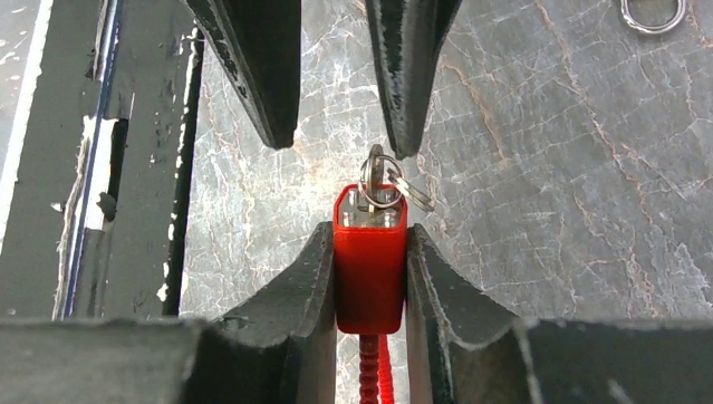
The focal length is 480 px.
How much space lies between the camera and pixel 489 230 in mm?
229

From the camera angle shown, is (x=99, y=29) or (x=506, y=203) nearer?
(x=506, y=203)

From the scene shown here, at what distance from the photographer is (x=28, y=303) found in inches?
11.20

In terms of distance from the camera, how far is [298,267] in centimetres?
10.7

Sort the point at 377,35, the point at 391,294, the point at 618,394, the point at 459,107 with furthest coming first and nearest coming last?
the point at 459,107 → the point at 391,294 → the point at 377,35 → the point at 618,394

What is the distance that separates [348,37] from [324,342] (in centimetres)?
21.2

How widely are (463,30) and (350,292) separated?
18.8 centimetres

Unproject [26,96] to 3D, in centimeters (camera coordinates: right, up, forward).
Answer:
(-21.8, 7.0, 32.4)

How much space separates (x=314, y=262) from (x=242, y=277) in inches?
6.20

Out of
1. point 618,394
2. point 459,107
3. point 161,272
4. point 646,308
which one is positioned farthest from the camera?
point 161,272

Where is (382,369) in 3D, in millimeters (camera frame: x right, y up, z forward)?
(8, -49, 142)

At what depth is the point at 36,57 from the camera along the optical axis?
13.01 inches

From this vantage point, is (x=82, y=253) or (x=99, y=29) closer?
(x=82, y=253)

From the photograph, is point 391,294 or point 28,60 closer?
point 391,294

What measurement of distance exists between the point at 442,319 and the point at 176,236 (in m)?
0.226

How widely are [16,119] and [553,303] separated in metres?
0.344

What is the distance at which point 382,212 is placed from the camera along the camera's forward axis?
0.402 ft

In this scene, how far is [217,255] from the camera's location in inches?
10.39

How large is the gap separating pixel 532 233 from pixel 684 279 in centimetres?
6.5

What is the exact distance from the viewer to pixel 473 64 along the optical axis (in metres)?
0.250

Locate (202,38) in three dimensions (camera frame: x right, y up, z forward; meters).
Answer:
(-0.096, 0.103, 0.302)

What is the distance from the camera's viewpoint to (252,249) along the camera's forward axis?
0.259 m

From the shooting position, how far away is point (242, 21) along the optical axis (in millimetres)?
109
